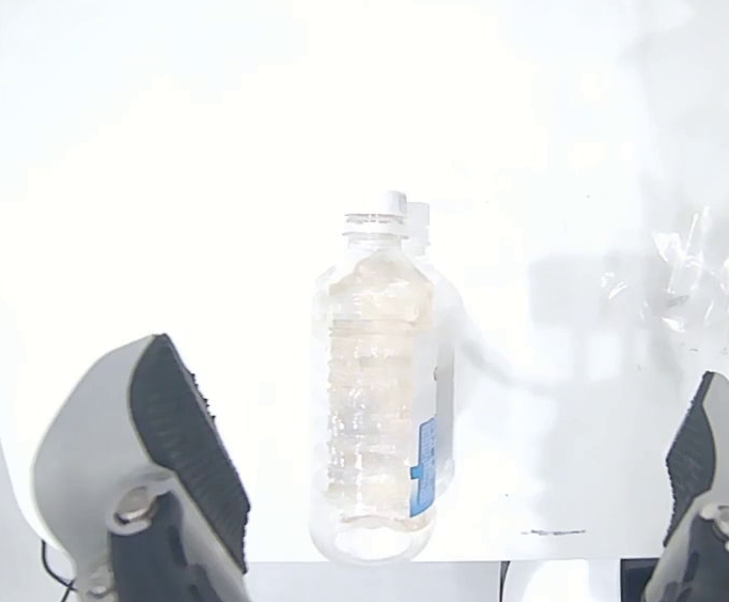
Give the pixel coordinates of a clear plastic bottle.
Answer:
(379, 391)

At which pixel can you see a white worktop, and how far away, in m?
(260, 51), 0.296 m

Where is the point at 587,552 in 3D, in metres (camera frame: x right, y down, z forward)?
(0.130, 0.148, 0.272)

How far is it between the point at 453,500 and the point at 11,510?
4.004 feet

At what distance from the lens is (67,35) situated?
32.4cm

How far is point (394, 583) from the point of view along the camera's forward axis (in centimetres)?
95.9

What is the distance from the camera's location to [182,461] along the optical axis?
105 mm

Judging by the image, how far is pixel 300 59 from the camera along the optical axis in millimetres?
291

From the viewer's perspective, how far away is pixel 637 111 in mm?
250

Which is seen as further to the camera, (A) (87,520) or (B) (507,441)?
(B) (507,441)

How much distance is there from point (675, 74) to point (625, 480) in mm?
217

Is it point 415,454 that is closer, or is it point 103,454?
point 103,454

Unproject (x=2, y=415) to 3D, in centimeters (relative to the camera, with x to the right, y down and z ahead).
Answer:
(-24.1, 7.6, 36.2)

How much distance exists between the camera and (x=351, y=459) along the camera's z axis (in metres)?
0.223

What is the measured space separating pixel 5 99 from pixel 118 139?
8.0cm

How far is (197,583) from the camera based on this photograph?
8.0cm

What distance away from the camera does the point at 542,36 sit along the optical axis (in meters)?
0.259

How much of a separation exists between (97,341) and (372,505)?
21.3 centimetres

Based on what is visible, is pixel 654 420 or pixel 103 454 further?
pixel 654 420
